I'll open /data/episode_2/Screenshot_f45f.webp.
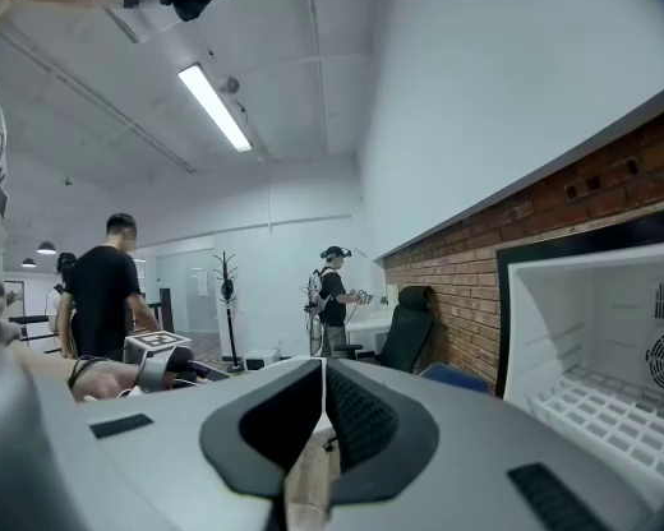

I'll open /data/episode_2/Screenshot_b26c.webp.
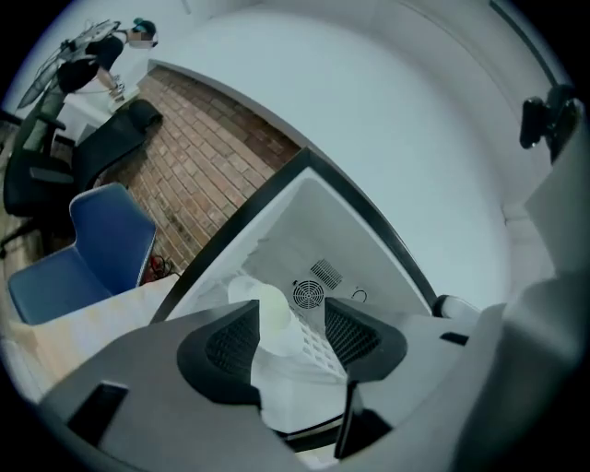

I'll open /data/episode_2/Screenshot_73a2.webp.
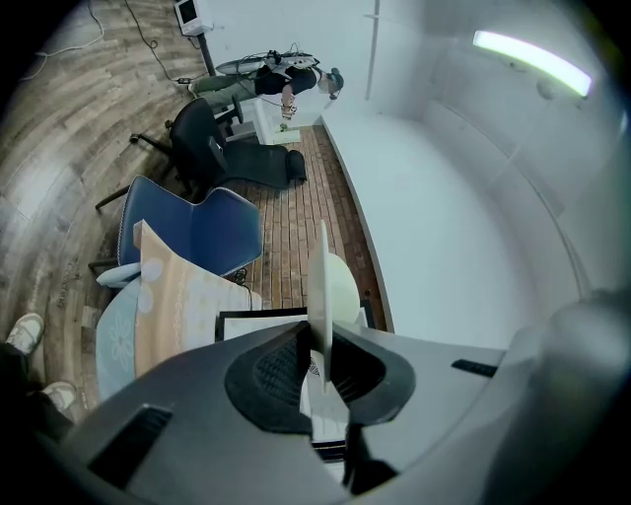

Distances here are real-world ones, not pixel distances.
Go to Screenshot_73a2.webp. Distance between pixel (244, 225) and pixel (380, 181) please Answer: Roughly 0.97 m
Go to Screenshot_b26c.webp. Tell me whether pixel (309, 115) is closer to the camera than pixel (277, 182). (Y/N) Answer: N
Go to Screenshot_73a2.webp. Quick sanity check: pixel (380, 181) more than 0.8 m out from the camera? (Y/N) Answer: Y
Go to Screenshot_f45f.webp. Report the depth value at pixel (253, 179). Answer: Roughly 2.77 m
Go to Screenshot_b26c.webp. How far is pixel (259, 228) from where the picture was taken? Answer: Roughly 0.17 m
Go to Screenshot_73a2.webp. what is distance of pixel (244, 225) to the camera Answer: Roughly 0.70 m
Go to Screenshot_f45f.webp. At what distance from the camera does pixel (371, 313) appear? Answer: Roughly 2.19 m
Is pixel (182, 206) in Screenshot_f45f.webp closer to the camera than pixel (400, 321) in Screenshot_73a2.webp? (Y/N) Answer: N
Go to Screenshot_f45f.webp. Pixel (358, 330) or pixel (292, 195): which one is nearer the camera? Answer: Pixel (358, 330)
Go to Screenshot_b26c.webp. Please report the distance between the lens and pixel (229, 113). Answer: Roughly 0.54 m
